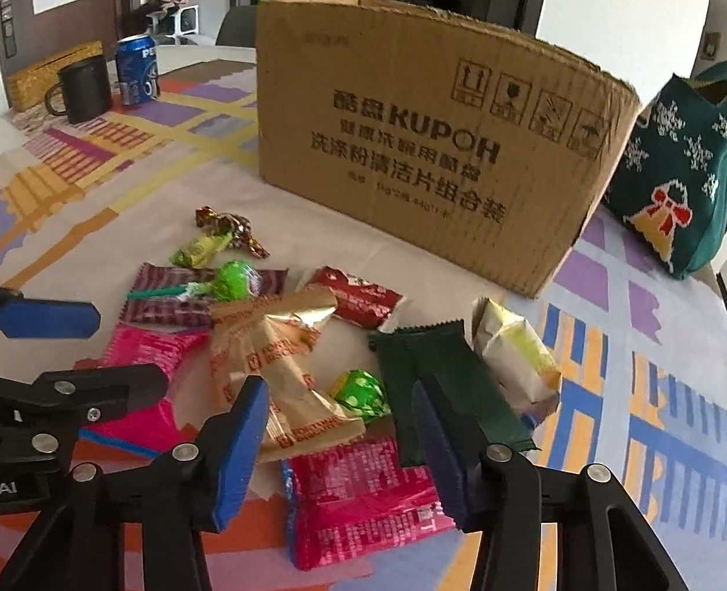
depth of the blue soda can seen at x=137, y=69

About 14.0 in.

The black mug seen at x=81, y=90 farther than the green round candy seen at x=359, y=396 by?

About 7.6 in.

How far does the camera sit from the brown cardboard box seen at x=426, y=141?

About 7.4 in.

how far away is the dark green packet seen at x=462, y=376 from the camera in this shot

About 6.0 in.

Which sits in front relative to the camera, the tan biscuit bag seen at x=275, y=369 or point x=323, y=122?

The tan biscuit bag seen at x=275, y=369.

closer one? point x=96, y=401 / point x=403, y=29

Point x=96, y=401.

Find the depth of point x=211, y=177.

About 11.1 in.

Which object lies further away from the lens, point x=625, y=312 or point x=153, y=135?

Point x=153, y=135.

